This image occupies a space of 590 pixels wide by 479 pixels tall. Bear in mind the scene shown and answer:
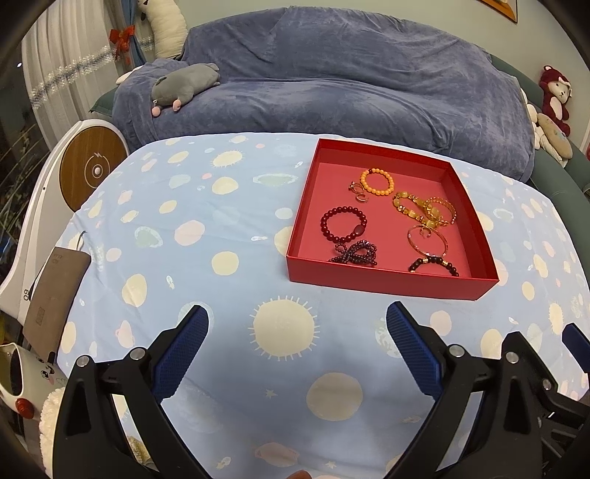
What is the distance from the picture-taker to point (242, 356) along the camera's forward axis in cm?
19.6

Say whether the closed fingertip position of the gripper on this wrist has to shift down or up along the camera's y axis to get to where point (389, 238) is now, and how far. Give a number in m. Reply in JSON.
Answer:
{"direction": "up", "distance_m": 0.036}

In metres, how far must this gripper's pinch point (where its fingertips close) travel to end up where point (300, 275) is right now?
0.101

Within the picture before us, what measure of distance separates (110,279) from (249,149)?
0.355m

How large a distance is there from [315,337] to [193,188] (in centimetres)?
31.3

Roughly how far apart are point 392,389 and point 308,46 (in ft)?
4.586

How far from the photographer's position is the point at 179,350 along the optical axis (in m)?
0.074

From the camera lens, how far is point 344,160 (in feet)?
1.227

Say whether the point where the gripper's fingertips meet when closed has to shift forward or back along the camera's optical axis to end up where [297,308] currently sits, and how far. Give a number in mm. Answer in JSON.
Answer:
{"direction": "forward", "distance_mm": 97}

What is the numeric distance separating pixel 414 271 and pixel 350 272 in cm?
9.5

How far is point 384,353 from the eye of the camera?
0.627 feet

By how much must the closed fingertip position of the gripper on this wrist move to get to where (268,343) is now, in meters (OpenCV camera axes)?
(-0.026, 0.067, 0.073)

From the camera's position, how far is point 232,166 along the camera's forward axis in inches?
15.65

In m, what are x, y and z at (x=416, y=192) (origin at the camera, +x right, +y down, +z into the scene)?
(0.203, -0.078, 0.335)

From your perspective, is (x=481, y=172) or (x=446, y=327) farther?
(x=481, y=172)

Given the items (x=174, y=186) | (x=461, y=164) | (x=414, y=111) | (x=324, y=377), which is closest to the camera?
(x=324, y=377)

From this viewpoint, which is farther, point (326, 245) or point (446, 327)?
point (326, 245)

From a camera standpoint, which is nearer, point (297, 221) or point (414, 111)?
point (297, 221)

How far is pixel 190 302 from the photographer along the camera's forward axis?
0.758ft

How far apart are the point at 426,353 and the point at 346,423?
14.7 cm

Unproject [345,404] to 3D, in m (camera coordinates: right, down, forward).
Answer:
(0.045, 0.150, 0.163)

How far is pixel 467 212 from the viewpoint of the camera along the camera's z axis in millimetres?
259

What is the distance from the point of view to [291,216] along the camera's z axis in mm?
310

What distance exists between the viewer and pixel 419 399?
155 mm

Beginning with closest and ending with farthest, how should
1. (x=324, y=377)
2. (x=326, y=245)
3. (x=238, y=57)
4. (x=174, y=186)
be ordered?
1. (x=324, y=377)
2. (x=326, y=245)
3. (x=174, y=186)
4. (x=238, y=57)

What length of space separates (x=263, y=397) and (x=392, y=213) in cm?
28.3

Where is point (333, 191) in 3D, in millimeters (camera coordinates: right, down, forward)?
(59, -74, 339)
